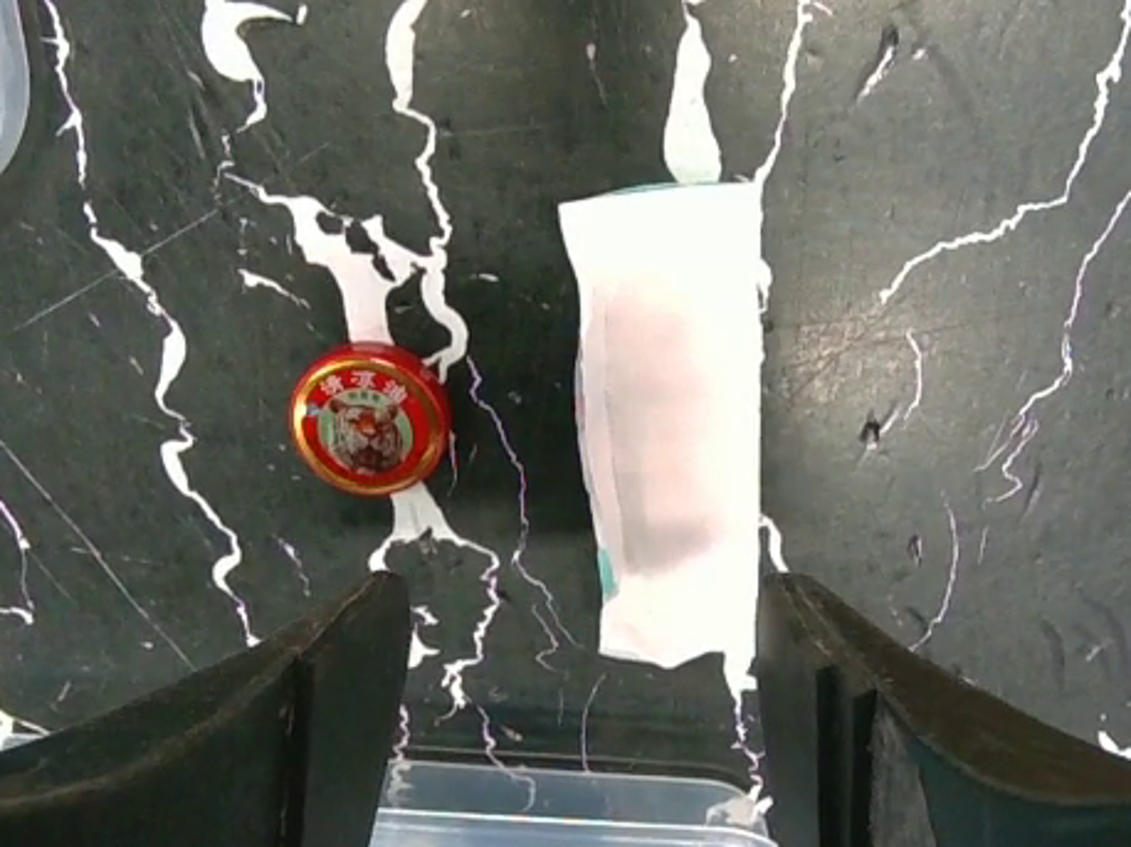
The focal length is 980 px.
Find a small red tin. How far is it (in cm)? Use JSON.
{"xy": [371, 408], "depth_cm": 15.8}
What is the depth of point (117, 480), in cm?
17.1
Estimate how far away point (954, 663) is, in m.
0.19
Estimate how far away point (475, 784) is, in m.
0.21
